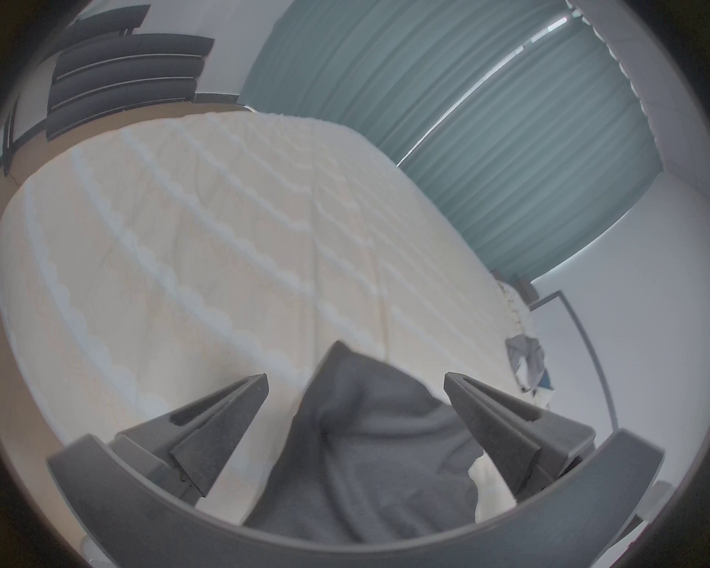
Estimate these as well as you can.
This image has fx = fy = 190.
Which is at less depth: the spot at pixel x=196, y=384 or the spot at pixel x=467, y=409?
The spot at pixel x=467, y=409
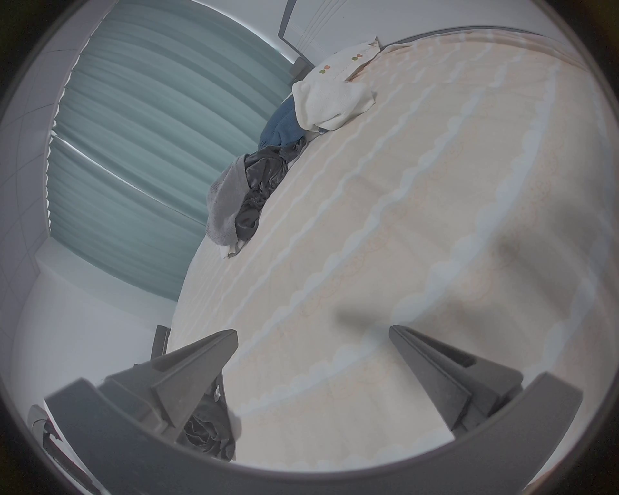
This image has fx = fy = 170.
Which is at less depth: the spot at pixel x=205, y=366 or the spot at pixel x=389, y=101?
The spot at pixel x=205, y=366
